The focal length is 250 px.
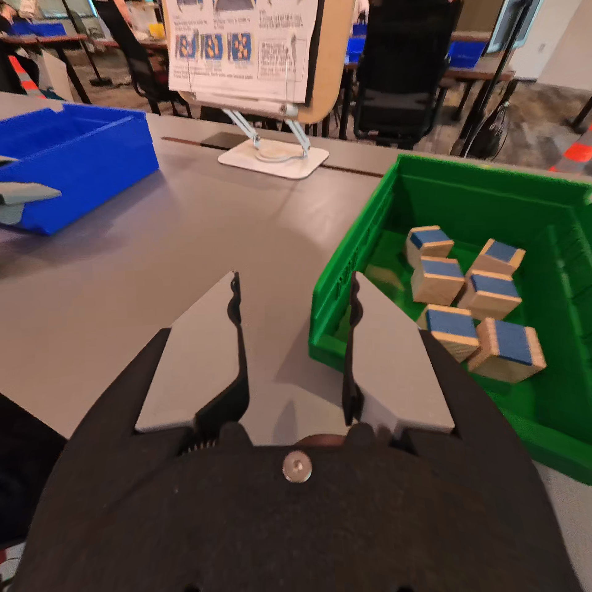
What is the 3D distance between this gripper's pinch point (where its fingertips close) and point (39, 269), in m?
0.395

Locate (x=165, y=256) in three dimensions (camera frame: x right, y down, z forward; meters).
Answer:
(-0.186, -0.055, 0.353)

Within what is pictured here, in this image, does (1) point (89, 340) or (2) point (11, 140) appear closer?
(1) point (89, 340)

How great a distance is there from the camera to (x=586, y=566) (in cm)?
15.6

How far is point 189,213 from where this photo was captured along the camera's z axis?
0.429 meters

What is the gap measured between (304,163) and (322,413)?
0.517m

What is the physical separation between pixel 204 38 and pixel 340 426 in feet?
1.996

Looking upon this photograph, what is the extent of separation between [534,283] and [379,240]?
18.5cm

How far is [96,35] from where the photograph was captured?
4639mm

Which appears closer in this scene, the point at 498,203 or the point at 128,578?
the point at 128,578

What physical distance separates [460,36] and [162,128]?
3413mm

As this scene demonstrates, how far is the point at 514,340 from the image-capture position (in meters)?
0.212

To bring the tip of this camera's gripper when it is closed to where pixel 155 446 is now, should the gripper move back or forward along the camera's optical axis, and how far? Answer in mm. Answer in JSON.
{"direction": "back", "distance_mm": 96}

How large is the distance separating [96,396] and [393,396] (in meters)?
0.271

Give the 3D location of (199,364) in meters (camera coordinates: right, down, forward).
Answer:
(-0.029, 0.021, 0.076)

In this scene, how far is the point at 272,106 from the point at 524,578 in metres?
0.506

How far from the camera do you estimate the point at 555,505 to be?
0.175 m

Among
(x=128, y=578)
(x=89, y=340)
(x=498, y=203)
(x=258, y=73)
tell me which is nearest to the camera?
(x=128, y=578)

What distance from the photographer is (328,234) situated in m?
0.385

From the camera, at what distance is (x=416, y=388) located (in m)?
0.070

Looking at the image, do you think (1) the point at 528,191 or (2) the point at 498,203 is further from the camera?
(2) the point at 498,203

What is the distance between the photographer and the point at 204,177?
519mm

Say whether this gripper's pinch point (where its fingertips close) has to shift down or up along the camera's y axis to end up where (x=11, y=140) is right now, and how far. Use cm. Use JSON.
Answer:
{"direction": "up", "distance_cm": 27.0}

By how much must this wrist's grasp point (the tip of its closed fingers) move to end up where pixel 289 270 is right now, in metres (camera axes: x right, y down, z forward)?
(-0.008, -0.020, 0.182)

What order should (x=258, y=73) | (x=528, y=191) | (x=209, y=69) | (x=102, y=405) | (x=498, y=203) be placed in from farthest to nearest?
(x=209, y=69), (x=258, y=73), (x=498, y=203), (x=528, y=191), (x=102, y=405)

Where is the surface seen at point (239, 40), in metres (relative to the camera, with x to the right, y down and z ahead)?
(-0.089, -0.404, 0.393)

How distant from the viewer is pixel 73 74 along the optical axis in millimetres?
3240
